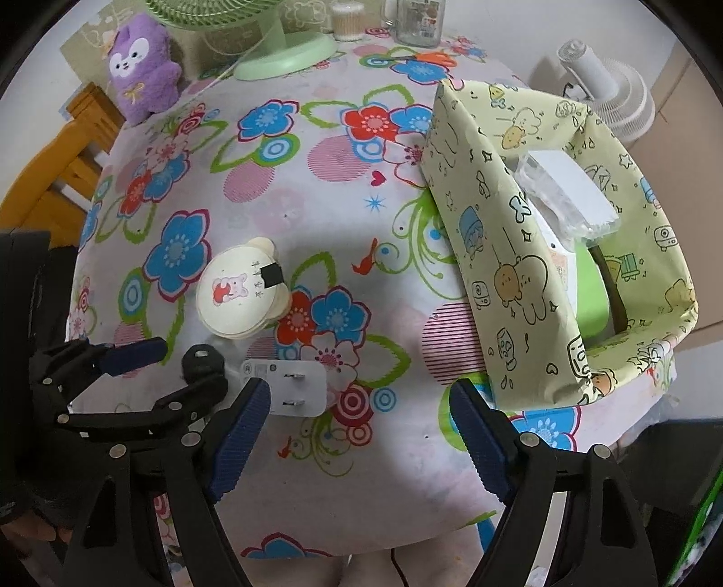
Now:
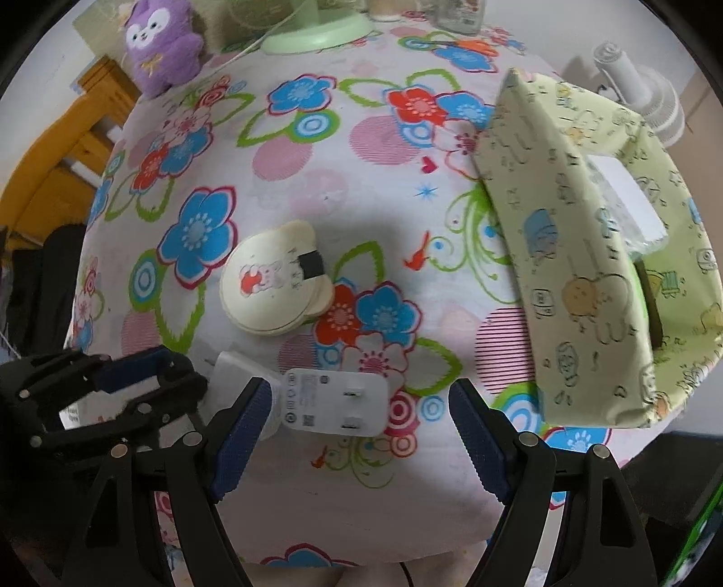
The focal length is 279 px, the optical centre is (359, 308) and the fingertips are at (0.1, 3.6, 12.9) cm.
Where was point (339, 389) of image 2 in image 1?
[285, 376]
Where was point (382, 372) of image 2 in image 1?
[336, 367]
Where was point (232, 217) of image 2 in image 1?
[206, 237]
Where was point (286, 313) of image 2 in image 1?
[250, 318]
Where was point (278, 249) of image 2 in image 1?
[244, 263]
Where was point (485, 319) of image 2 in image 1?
[431, 315]
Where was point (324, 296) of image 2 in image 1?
[282, 302]
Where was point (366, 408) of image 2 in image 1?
[307, 391]
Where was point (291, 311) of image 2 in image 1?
[255, 316]
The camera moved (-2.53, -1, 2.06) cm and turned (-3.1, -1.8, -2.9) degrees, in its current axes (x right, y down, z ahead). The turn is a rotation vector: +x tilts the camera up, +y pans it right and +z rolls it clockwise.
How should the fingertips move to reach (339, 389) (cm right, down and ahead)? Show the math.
Match in image 1: (285, 376)
Lens distortion: small
With the camera's turn undone = (285, 376) rotated by (3.1, 1.8, 2.9) degrees = (292, 356)
Parallax in x = 292 - 339 = -47 px
Pixels from centre = 292 - 359 = -67 px
Depth = (focal length * move right - pixels from centre * move ahead) / parallax = (279 * (-2.53) - (-67) * 2.06) / (-47) = (-705.87 - (-138.02)) / (-47) = -567.85 / (-47) = 12.1 cm
Right of the camera = (x - centre x) * depth / focal length = (339 - 359) * 12.1 / 279 = -0.9 cm
Down from the camera = (y - centre y) * depth / focal length = (389 - 308) * 12.1 / 279 = 3.5 cm
Offset = (right, down, depth) - fingertips = (-0.9, 3.5, 12.1) - (0.1, 3.6, 12.9) = (-1.0, -0.1, -0.8) cm
If I closed now, would that point be between the fingertips? yes
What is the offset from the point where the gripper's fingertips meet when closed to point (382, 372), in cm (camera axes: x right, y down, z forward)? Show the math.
Match in image 1: (336, 367)
Lens distortion: small
With the camera's turn undone = (336, 367) rotated by (3.1, 1.8, 2.9) degrees = (342, 350)
Parallax in x = 342 - 382 = -40 px
Pixels from centre = 342 - 359 = -17 px
Depth = (focal length * move right - pixels from centre * move ahead) / parallax = (279 * (-2.53) - (-17) * 2.06) / (-40) = (-705.87 - (-35.02)) / (-40) = -670.85 / (-40) = 16.8 cm
Right of the camera = (x - centre x) * depth / focal length = (382 - 359) * 16.8 / 279 = 1.4 cm
Down from the camera = (y - centre y) * depth / focal length = (372 - 308) * 16.8 / 279 = 3.9 cm
Offset = (right, down, depth) - fingertips = (1.4, 3.9, 16.8) - (0.1, 3.6, 12.9) = (1.3, 0.3, 3.9) cm
If I closed now, would that point be between the fingertips? no
